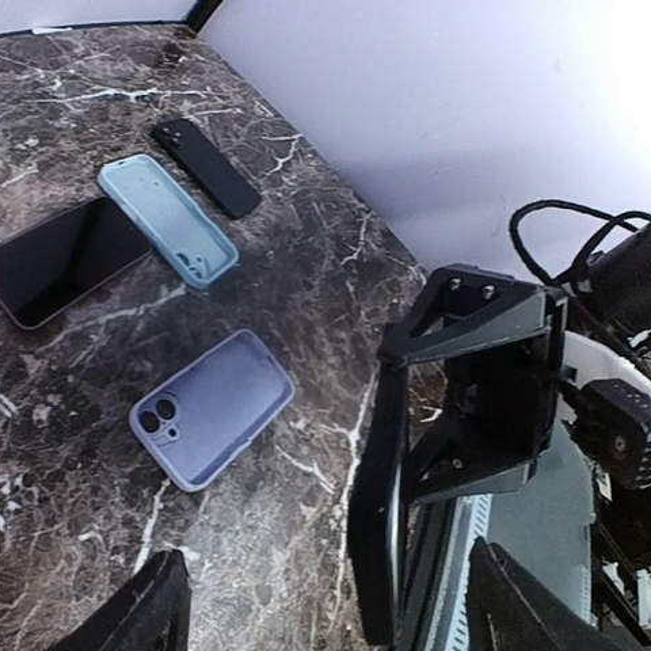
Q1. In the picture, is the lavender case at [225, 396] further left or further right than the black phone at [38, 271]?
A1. right

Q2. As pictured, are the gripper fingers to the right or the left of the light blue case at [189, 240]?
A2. right

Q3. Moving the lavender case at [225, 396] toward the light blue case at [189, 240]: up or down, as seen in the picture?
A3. up

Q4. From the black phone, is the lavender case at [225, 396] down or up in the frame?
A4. down

